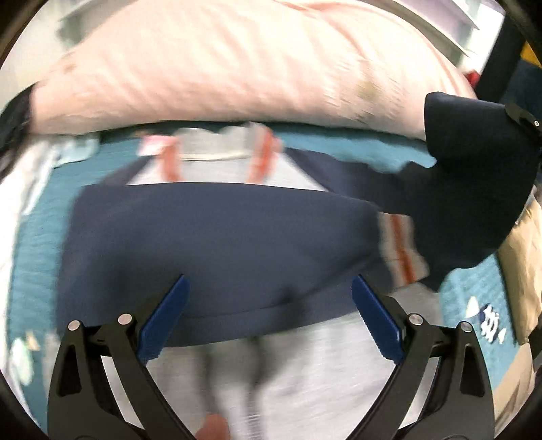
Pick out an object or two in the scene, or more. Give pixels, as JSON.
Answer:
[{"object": "sweatshirt", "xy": [217, 244]}, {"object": "teal textured bedspread", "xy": [32, 244]}]

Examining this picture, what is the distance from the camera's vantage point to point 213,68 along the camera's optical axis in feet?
0.656

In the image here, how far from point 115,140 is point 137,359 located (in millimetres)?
357

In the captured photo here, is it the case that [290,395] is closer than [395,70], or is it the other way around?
[290,395]

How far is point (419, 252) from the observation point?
0.209 m

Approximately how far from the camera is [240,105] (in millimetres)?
247

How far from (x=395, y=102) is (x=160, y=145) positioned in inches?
14.39

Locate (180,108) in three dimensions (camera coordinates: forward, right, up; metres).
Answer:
(0.238, -0.126, 0.152)

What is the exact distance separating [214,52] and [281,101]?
0.113m

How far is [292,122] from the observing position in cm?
32.0

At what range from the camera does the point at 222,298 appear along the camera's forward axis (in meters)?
0.154

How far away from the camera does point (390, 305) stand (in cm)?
7.7

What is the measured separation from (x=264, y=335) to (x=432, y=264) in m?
0.213

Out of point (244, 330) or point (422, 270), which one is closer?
point (244, 330)

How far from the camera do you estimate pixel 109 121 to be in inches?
8.82

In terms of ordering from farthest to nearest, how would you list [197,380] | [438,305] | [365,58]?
[365,58], [438,305], [197,380]

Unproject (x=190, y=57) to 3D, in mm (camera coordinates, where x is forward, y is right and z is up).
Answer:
(185, -101, 200)

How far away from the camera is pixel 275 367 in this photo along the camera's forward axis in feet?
0.451
